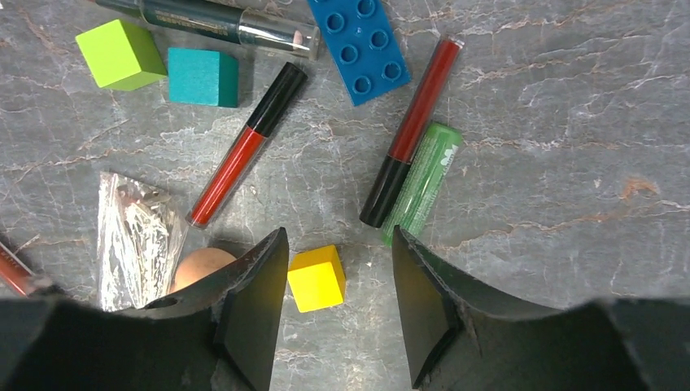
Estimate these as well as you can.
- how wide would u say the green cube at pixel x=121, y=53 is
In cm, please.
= 3.3
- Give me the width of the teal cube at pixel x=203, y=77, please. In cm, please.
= 3.4
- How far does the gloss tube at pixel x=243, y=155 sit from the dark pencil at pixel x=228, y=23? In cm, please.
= 6.4
